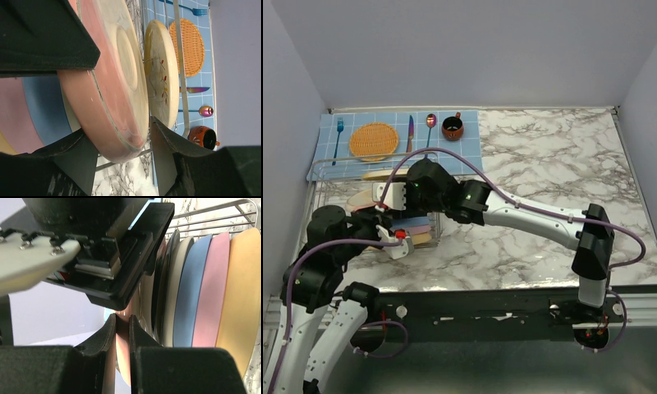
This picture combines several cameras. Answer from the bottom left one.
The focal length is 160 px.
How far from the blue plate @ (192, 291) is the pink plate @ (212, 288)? 2.2 centimetres
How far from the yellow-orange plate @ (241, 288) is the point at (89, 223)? 13.4 centimetres
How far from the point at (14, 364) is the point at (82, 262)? 5.2 centimetres
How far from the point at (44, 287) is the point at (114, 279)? 65.7 centimetres
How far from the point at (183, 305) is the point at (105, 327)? 10.4 centimetres
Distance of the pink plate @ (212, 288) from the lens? 15.3 centimetres
